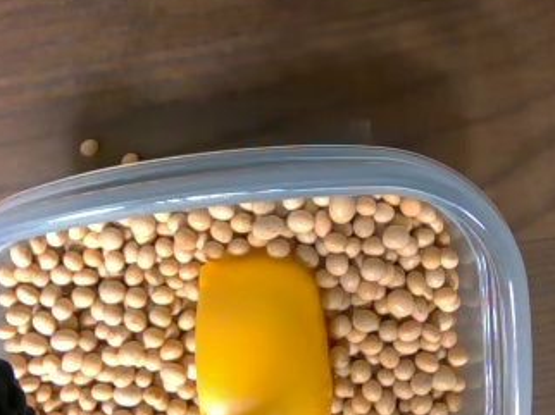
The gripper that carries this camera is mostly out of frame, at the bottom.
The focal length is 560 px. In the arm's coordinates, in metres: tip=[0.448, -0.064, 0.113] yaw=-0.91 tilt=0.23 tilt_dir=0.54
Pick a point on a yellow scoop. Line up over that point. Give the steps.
Yellow scoop: pixel (264, 371)
Spot straight below the gripper: (282, 275)
Gap right in the picture ≈ -0.005 m
Gap up in the picture ≈ -0.025 m
Picture right, in the arm's axes = (cos(yaw), sin(yaw)) = (cos(-0.91), sin(-0.91)) = (0.614, -0.790)
Picture up, in the arm's axes = (-sin(yaw), cos(yaw)) = (0.790, 0.614)
Move = gap right × picture right + gap up × picture up = -0.005 × (0.614, -0.790) + (-0.025) × (0.790, 0.614) = (-0.023, -0.011) m
Target = tip + move = (0.448, -0.064) + (-0.023, -0.011) = (0.425, -0.075) m
Length of the move = √((-0.023)² + (-0.011)²) = 0.025 m
Lined up before moving (within 0.02 m)? 0.025 ≥ 0.02, so no
